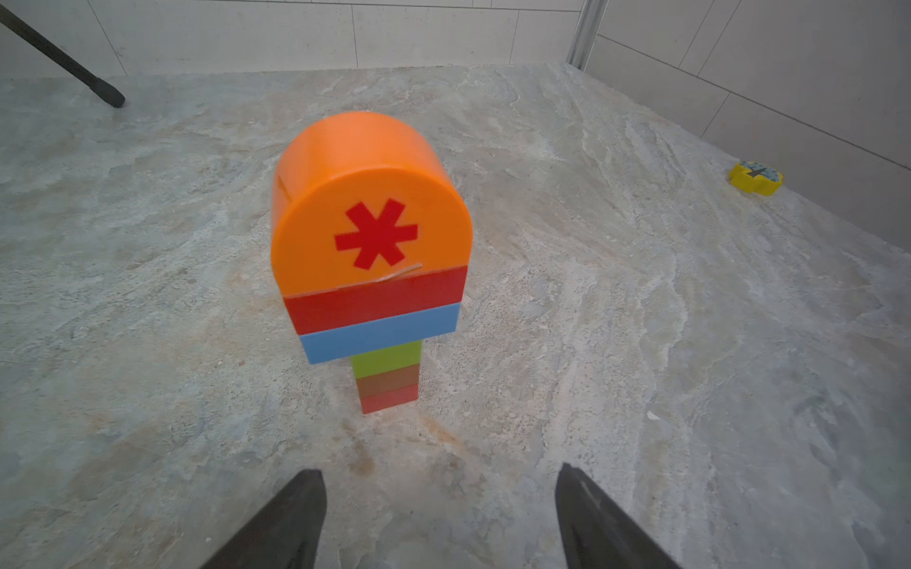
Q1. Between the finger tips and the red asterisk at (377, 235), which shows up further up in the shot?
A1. The red asterisk at (377, 235) is further up in the shot.

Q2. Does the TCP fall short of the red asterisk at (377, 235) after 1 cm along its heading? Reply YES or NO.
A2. YES

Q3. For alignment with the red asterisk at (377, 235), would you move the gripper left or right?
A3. I'd say left.

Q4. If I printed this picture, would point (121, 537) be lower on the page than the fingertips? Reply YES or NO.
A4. YES.

